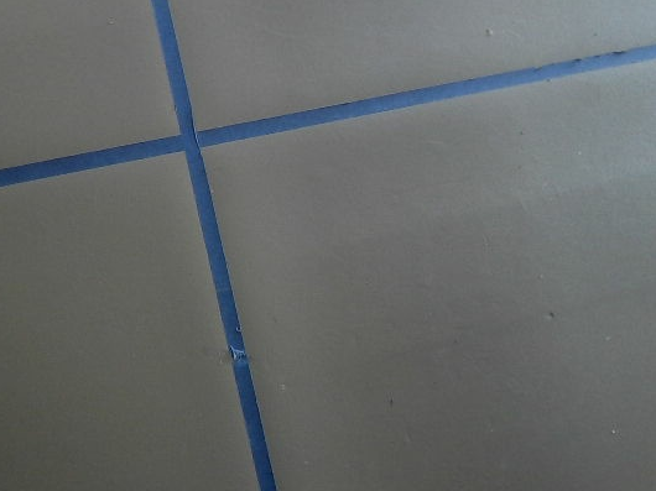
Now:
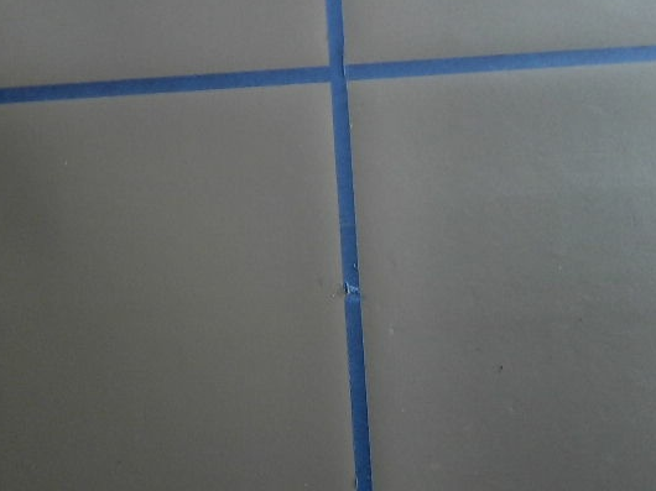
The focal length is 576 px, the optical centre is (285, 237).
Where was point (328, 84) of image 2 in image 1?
[182, 153]
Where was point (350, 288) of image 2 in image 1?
[236, 352]
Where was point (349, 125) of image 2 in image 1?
[209, 191]
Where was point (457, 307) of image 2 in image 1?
[342, 351]
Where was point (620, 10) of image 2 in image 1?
[445, 49]
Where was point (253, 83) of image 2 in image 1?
[104, 162]
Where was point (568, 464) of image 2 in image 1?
[467, 479]
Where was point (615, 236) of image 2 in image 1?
[474, 258]
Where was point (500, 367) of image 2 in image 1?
[391, 401]
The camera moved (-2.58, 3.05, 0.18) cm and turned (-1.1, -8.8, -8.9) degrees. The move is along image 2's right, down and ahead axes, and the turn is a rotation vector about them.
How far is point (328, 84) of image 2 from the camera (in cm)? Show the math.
In image 1: (182, 153)
Lens distortion: small
Without the rotation = (182, 153) rotated by (1.1, 8.8, 8.9) degrees = (286, 135)
Shift in y = 135 − 84 = 51 px
Pixels from centre = 135 − 237 = -102 px
Depth = (focal length × move down − pixels from centre × move ahead) / shift = (576 × 3.05 − (-102) × 0.18) / 51 = (1756.8 − (-18.36)) / 51 = 1775.16 / 51 = 34.8 cm
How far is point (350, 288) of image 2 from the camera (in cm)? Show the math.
In image 1: (236, 352)
Lens distortion: small
Without the rotation = (236, 352) rotated by (1.1, 8.8, 8.9) degrees = (308, 338)
Shift in y = 338 − 288 = 50 px
Pixels from centre = 338 − 237 = 101 px
Depth = (focal length × move down − pixels from centre × move ahead) / shift = (576 × 3.05 − 101 × 0.18) / 50 = (1756.8 − 18.18) / 50 = 1738.62 / 50 = 34.8 cm
